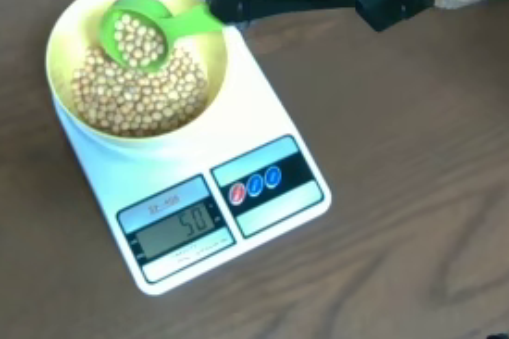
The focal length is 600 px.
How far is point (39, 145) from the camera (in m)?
0.450
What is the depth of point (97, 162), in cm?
42.2
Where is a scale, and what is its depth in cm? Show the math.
Location: (202, 193)
Opposite edges: (96, 196), (281, 106)
Apparent size = sqrt((281 - 96)^2 + (196 - 106)^2) = 206 px
Physical size ≈ 15.0 cm
Distance = focal length * physical size / apparent size = 600 * 15.0 / 206 = 43.7 cm
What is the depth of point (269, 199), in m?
0.426
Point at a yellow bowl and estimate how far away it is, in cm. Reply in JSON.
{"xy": [74, 30], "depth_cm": 40.6}
